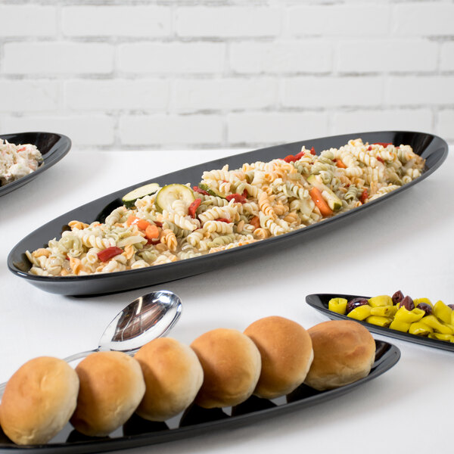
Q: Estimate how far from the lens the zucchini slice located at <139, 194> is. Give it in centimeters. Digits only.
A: 109.1
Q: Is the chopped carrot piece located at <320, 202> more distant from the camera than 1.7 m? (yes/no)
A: No
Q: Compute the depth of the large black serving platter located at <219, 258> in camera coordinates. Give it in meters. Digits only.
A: 0.923
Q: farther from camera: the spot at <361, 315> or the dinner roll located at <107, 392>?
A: spot at <361, 315>
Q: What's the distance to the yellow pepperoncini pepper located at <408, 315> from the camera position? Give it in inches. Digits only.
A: 32.1
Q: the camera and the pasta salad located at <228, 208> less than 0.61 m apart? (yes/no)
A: No
